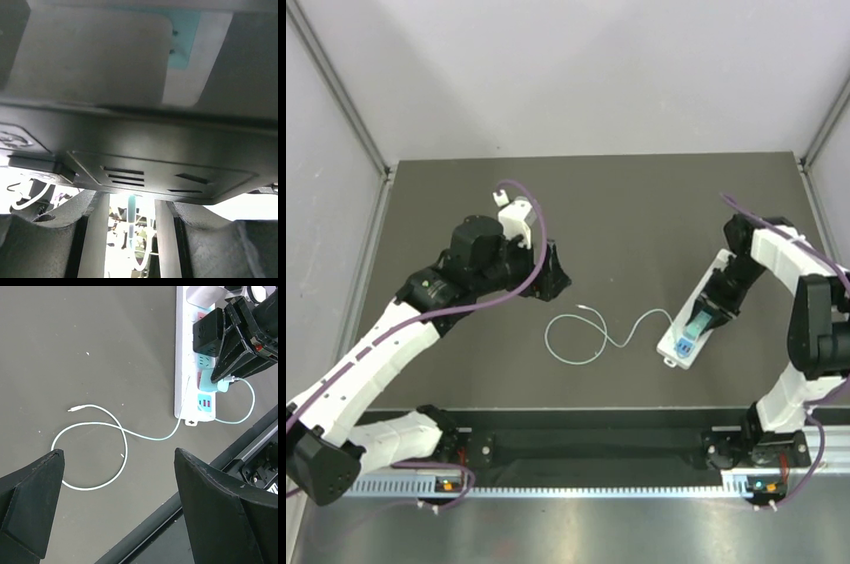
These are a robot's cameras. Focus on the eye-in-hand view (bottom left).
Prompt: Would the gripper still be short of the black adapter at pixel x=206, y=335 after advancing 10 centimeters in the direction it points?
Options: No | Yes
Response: Yes

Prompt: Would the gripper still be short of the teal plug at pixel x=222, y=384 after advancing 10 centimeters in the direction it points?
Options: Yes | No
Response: Yes

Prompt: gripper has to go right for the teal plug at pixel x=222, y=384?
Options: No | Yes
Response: Yes

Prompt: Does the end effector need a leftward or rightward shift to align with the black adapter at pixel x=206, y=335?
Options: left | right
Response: right

